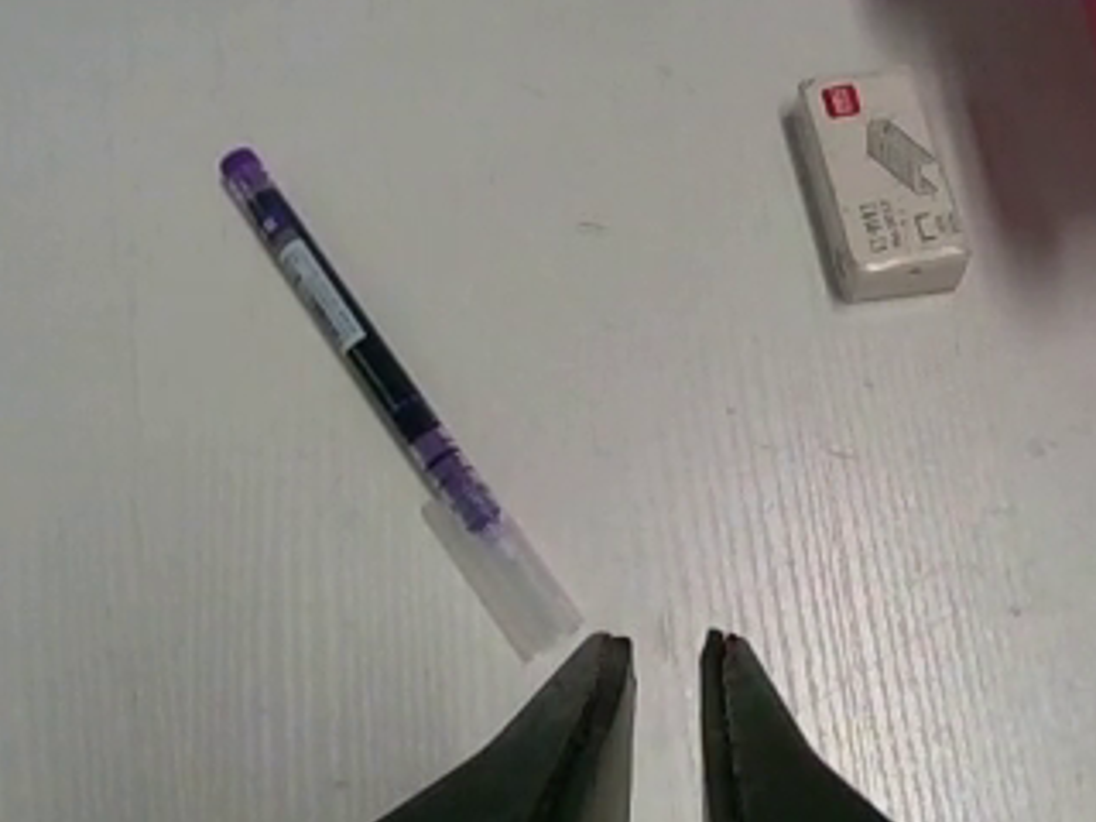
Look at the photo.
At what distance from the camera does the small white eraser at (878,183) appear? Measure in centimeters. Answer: approximately 32.4 cm
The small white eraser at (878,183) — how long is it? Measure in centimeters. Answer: approximately 5.6 cm
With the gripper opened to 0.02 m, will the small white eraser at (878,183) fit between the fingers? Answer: no
